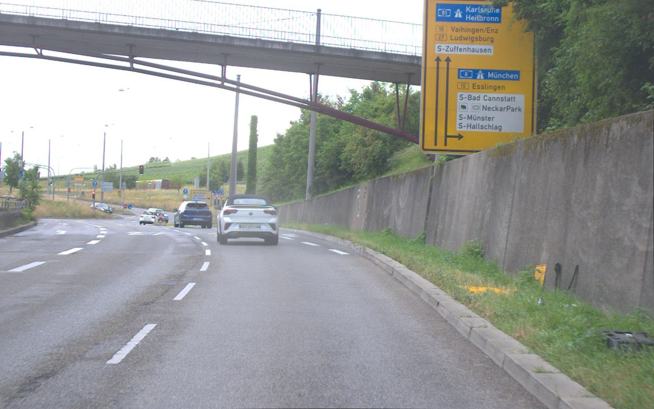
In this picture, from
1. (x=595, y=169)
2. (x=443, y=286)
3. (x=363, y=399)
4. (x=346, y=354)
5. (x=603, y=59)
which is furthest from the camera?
(x=603, y=59)

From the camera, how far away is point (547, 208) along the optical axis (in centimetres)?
1685

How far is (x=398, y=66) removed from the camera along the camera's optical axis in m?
43.1

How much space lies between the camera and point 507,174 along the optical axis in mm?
20735

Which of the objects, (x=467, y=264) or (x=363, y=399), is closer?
(x=363, y=399)

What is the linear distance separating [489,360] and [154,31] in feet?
107

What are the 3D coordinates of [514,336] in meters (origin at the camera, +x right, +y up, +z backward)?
(1.88, -1.34, -11.54)

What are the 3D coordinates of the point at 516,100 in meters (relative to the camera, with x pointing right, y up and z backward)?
(4.48, 2.33, -27.32)

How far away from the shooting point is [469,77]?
2737 centimetres

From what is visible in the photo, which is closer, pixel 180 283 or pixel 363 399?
pixel 363 399

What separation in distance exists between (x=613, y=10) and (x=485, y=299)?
7.17 metres

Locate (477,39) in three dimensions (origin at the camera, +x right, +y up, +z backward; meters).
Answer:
(3.59, 3.76, -27.40)

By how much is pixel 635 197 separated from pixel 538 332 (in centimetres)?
219

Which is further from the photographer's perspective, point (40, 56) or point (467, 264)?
point (40, 56)

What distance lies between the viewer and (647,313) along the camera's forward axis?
37.2 ft

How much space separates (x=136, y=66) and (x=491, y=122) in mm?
20786

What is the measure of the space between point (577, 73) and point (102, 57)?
75.8 ft

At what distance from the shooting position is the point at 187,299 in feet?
54.3

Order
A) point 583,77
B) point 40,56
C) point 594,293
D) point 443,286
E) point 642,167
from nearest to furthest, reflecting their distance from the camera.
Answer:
point 642,167 < point 594,293 < point 443,286 < point 583,77 < point 40,56

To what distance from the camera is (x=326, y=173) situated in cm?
6509

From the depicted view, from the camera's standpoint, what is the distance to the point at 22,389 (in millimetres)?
8953

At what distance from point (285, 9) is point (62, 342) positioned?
31646 mm

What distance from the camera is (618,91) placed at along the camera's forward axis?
21.2 m
